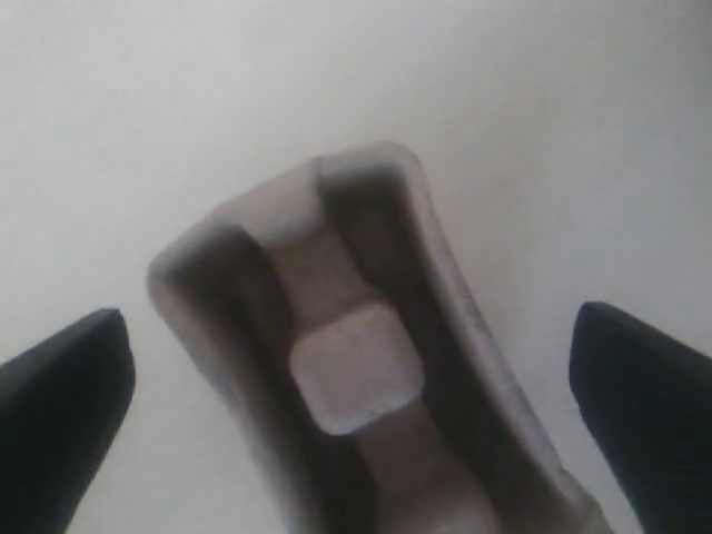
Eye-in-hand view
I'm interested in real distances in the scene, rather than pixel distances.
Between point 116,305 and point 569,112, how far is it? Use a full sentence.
The real-world distance between point 569,112 and point 116,305 is approximately 150 mm.
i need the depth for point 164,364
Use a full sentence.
From where the picture was taken, point 164,364 is about 166 mm away.
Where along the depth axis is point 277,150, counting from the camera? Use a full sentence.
In this image, the depth of point 277,150 is roughly 170 mm.
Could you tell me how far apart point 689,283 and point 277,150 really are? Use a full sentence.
Point 689,283 and point 277,150 are 129 mm apart.
